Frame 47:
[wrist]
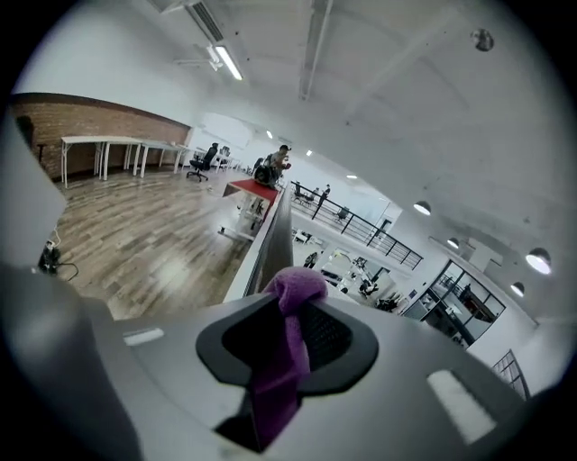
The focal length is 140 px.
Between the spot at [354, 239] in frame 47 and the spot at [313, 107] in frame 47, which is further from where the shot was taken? The spot at [354, 239] in frame 47 is further away.
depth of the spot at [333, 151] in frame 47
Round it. Close to 3.4 m.
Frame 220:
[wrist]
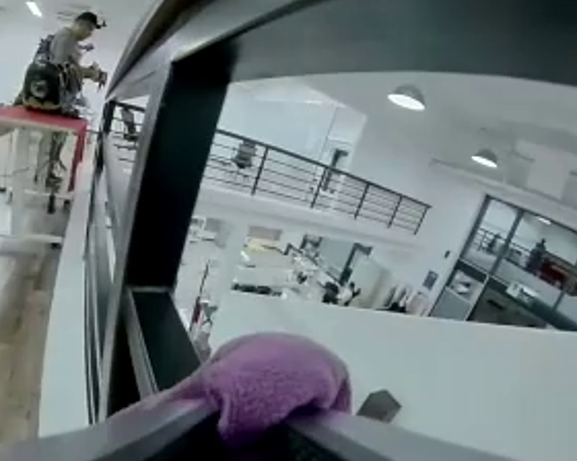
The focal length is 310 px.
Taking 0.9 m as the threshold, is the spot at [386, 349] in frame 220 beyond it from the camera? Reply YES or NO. YES.
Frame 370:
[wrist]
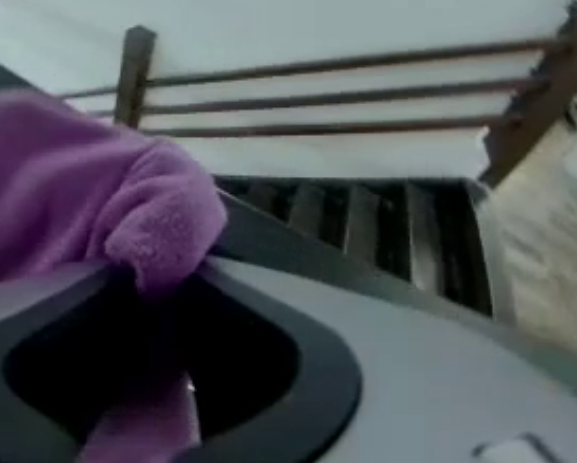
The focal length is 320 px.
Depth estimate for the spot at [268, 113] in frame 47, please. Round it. 3.0 m.
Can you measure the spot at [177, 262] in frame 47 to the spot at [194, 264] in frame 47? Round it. They're about 0.2 m apart.
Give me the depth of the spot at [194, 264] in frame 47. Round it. About 1.2 m.
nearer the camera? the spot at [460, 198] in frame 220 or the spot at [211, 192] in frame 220 The spot at [211, 192] in frame 220, I think.
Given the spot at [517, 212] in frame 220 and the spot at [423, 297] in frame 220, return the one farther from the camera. Looks like the spot at [423, 297] in frame 220.
